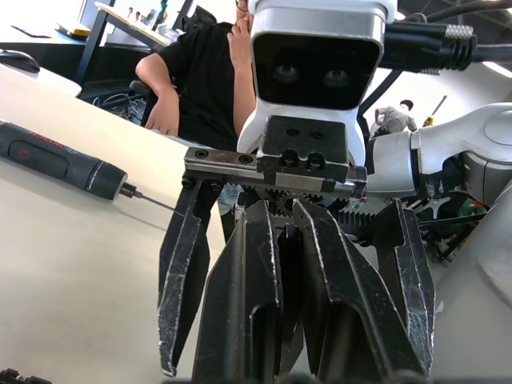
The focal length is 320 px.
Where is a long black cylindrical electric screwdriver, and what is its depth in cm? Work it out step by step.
Pixel: (34, 151)
Edges: (77, 187), (90, 156)
Size in pixels = sqrt((90 - 77)^2 + (187 - 156)^2) = 34 px
Real size ≈ 3.6 cm
Depth = focal length * real size / size in pixels = 320 * 3.6 / 34 = 33.9 cm
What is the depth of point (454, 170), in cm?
26.1
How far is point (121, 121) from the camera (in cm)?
55.7
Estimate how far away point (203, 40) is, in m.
1.102
